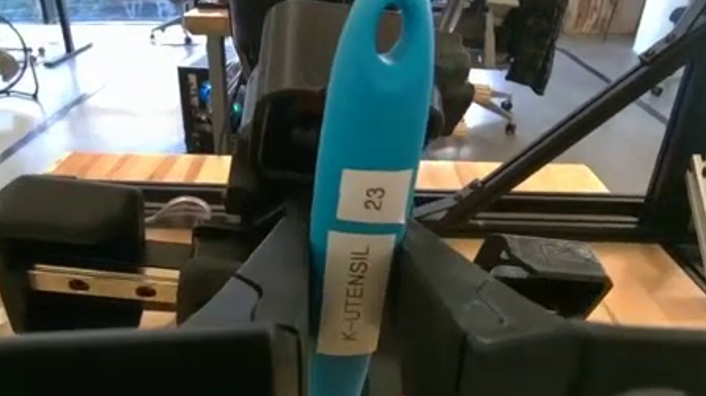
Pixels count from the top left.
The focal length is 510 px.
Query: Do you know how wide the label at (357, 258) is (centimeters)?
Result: 1.2
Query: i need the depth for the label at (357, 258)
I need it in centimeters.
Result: 8.6
